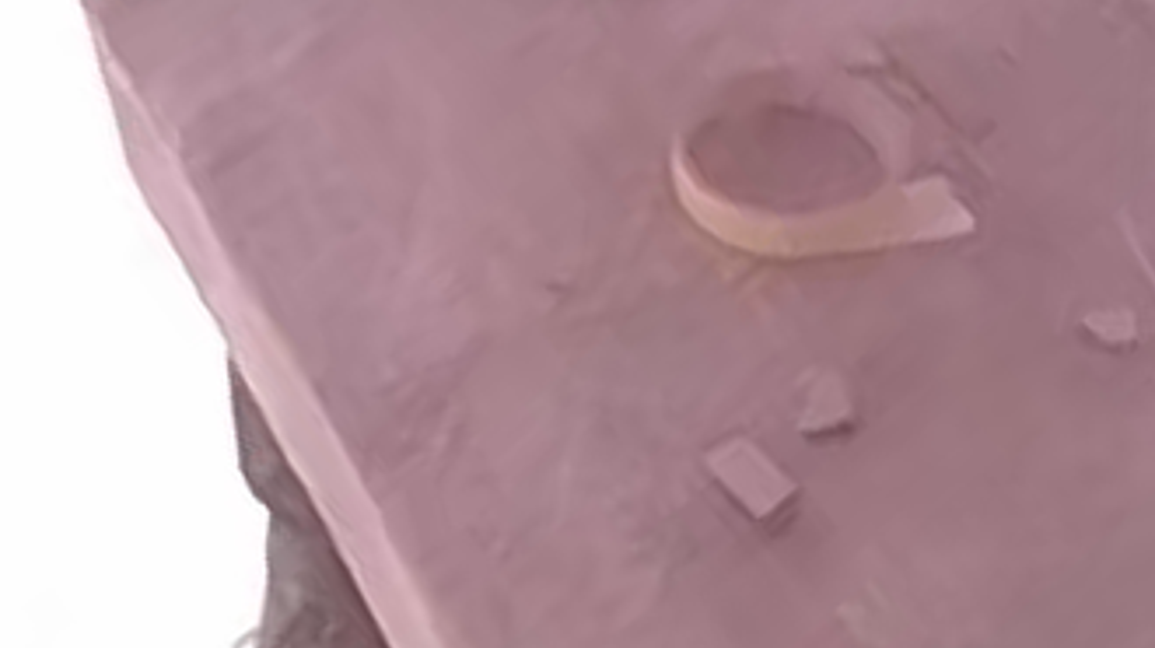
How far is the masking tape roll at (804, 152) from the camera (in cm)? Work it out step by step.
Endpoints: (676, 202), (944, 173)
Actual span ≈ 10.7 cm
Span in the image = √((944 − 676)² + (202 − 173)²) = 270 px
Focal length ≈ 2250 px
Distance = focal length × actual span ÷ span in the image = 2250 × 10.7 ÷ 270 = 89.2 cm
